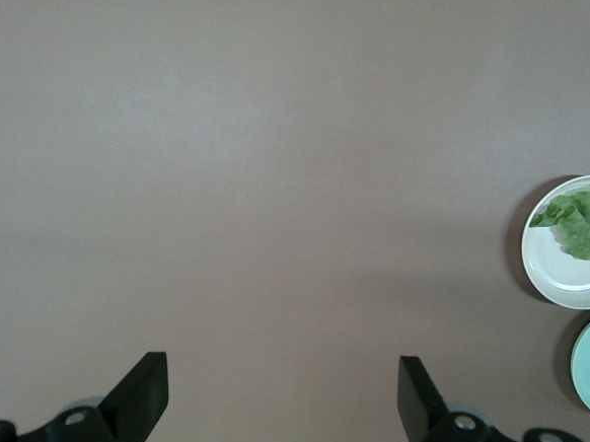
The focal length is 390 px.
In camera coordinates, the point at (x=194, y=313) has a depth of 61.7 cm.
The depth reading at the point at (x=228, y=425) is 63.9 cm.
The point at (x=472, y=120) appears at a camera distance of 55.4 cm.
